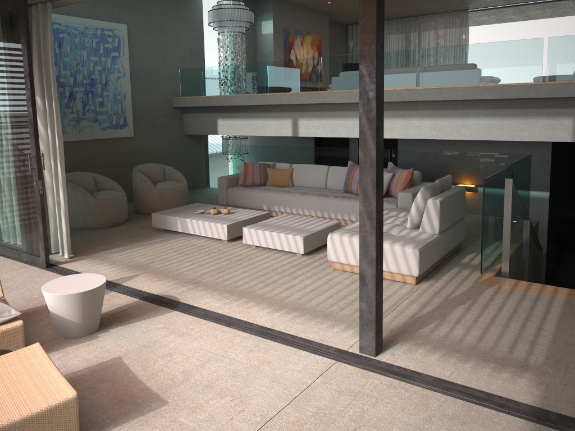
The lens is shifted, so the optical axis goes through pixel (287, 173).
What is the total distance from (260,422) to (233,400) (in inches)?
11.1

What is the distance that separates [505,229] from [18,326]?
434 cm

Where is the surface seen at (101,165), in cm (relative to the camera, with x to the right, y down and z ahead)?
(-332, -14, 888)

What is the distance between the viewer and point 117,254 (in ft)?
19.6

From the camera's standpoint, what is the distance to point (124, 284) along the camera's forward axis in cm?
496

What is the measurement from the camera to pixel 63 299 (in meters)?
3.71

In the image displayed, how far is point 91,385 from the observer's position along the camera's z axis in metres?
3.18

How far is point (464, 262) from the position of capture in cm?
540

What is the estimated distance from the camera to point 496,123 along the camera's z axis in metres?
6.90

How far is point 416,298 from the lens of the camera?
14.5 ft

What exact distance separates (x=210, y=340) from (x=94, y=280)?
1074 millimetres

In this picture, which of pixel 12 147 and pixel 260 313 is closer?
pixel 260 313

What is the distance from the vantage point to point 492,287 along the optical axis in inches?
184

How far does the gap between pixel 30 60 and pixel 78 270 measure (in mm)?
2293

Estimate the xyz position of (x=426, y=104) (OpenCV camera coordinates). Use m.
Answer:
(2.08, -1.04, 7.42)

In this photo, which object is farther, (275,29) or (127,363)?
(275,29)

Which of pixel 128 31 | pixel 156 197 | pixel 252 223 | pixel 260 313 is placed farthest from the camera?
pixel 128 31

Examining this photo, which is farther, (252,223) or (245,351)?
(252,223)

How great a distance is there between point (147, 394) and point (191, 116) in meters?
7.71

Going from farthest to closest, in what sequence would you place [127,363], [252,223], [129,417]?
[252,223]
[127,363]
[129,417]

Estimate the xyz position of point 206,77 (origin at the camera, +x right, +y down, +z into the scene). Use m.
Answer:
(-1.60, -1.91, 9.77)

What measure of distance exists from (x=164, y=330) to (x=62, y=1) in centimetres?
392

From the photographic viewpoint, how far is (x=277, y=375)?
10.6 ft
